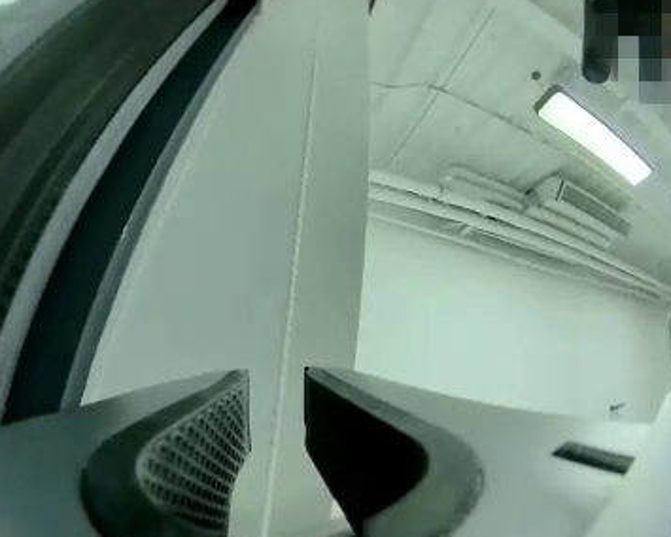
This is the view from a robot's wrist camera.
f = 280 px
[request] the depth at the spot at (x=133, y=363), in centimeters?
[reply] 20.9 cm, roughly.
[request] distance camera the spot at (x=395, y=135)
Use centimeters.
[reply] Roughly 200.5 cm from the viewpoint.
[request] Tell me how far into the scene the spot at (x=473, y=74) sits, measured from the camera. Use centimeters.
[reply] About 148.9 cm from the camera.
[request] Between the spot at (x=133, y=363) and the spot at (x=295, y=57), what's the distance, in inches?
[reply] ~19.5 in
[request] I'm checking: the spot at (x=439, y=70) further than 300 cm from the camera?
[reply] No.
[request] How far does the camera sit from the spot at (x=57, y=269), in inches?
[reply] Maybe 6.7 in.
